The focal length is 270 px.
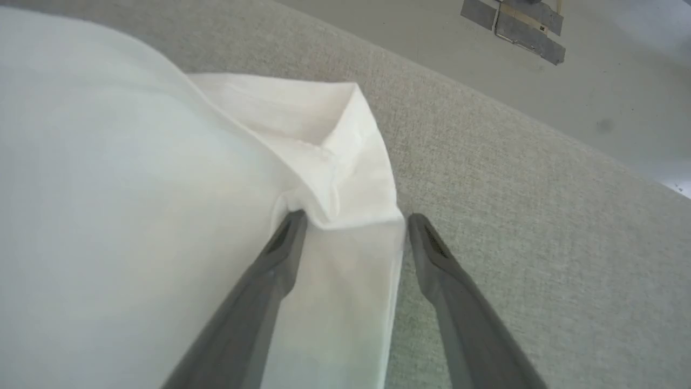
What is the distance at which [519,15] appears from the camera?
0.52 meters

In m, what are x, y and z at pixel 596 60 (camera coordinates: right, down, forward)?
(0.552, -0.293, 0.556)

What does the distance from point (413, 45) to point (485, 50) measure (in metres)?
0.15

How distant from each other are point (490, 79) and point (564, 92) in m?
0.18

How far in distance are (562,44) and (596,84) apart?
119mm

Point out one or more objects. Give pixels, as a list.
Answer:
- table [513,188]

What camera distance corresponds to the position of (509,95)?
1.676 ft

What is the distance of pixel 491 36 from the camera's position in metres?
0.51

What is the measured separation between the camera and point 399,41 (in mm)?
483

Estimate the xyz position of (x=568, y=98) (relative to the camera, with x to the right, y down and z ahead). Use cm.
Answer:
(46.6, -19.8, 53.7)

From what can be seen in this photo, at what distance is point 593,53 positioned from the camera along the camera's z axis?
55.6cm

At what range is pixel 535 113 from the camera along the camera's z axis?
517mm

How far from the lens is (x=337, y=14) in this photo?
0.47 metres

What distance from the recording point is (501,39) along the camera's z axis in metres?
0.52
